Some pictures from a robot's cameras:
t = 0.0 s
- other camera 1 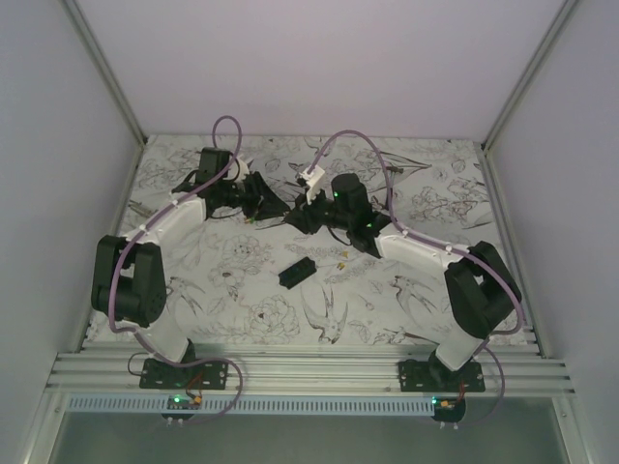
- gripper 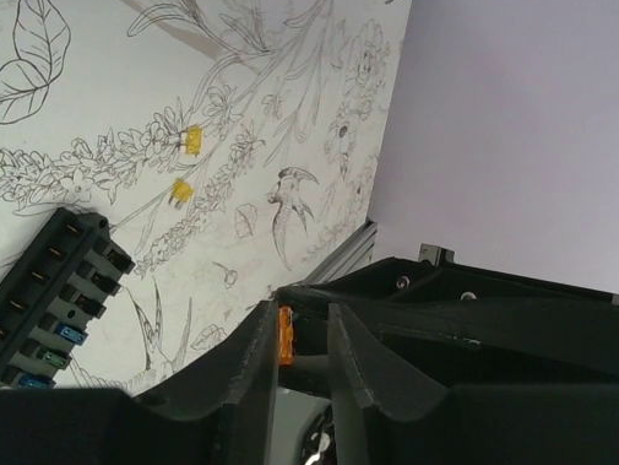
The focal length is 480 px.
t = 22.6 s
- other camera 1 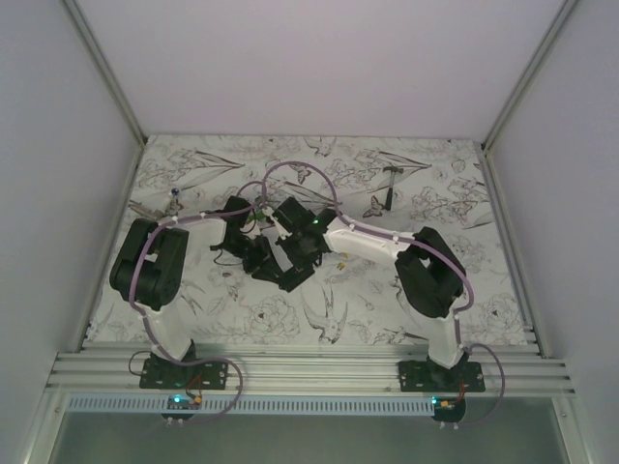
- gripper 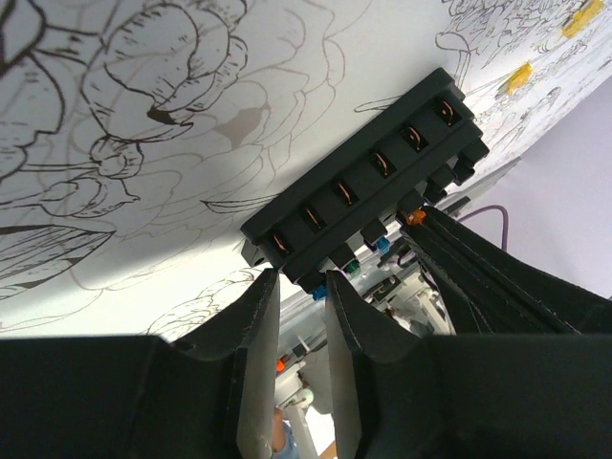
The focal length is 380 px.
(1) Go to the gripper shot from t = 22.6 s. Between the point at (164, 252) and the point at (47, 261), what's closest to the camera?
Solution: The point at (47, 261).
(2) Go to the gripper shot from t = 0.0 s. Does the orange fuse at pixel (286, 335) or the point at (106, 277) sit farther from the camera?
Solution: The point at (106, 277).
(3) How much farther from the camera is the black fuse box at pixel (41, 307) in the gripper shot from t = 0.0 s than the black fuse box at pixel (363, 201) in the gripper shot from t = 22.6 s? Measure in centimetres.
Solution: 10.8 cm.
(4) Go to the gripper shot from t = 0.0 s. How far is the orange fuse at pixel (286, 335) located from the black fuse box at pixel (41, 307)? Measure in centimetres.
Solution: 15.9 cm.
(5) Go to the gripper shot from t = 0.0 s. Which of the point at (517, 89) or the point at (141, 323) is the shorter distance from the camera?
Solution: The point at (141, 323).
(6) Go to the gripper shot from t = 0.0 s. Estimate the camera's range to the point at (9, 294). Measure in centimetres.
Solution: 24.3 cm.
